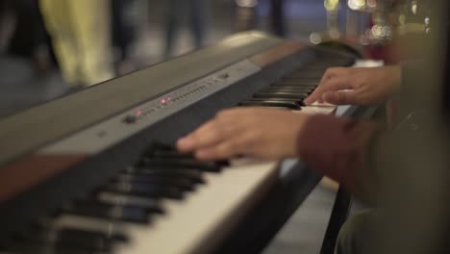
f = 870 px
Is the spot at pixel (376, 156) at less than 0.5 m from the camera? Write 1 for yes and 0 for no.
0
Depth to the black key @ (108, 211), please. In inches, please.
30.3 in
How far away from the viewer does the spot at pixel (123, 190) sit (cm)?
80.5 cm
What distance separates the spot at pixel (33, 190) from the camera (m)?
0.771 m
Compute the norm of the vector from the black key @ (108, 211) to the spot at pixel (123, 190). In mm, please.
40 mm
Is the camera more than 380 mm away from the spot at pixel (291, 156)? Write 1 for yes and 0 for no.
1
